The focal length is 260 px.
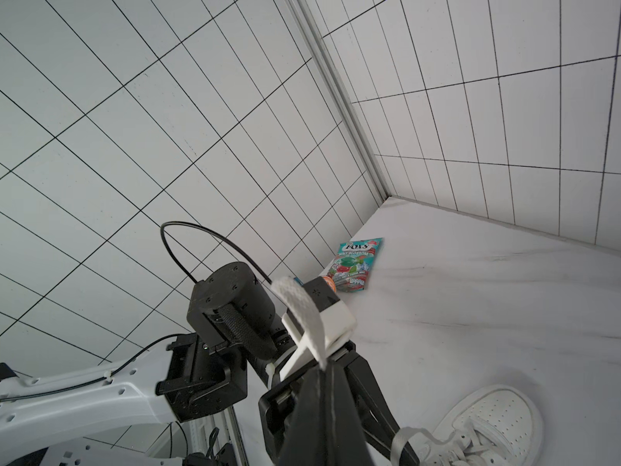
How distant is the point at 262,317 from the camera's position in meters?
0.267

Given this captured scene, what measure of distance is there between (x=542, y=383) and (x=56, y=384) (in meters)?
0.610

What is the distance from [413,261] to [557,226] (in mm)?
279

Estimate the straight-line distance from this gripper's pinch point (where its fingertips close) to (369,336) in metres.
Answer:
0.512

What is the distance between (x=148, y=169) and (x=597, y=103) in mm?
754

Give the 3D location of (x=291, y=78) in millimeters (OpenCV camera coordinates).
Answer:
(-46, -358, 652)

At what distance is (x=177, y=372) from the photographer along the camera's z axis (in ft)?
0.941

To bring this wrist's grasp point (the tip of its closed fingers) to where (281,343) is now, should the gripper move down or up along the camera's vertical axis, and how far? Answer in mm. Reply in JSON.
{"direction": "down", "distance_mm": 57}

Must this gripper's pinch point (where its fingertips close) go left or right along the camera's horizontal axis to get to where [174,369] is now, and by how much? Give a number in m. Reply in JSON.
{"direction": "left", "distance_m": 0.152}

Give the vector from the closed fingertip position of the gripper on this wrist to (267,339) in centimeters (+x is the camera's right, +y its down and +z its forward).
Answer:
(-4.9, 5.1, 17.5)

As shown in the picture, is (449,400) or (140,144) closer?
(449,400)

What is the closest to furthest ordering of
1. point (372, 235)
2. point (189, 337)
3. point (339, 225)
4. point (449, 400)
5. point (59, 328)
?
point (189, 337), point (449, 400), point (59, 328), point (372, 235), point (339, 225)

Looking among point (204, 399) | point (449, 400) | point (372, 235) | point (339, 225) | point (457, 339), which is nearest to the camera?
point (204, 399)

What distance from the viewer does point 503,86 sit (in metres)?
0.398

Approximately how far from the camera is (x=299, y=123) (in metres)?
0.692

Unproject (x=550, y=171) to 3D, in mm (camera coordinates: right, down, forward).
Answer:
(415, -99, 426)

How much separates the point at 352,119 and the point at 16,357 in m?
0.894

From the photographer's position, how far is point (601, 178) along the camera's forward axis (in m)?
0.375

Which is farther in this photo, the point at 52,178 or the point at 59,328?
the point at 59,328

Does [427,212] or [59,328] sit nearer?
[59,328]

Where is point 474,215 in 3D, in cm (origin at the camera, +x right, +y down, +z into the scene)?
(40.3, -4.0, 61.9)

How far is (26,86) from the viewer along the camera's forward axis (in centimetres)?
44.7

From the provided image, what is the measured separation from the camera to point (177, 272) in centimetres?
63.5

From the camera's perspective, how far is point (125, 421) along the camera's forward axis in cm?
29.8

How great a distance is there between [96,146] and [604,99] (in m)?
0.806

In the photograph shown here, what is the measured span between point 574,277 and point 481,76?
0.352 meters

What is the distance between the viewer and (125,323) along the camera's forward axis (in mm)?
609
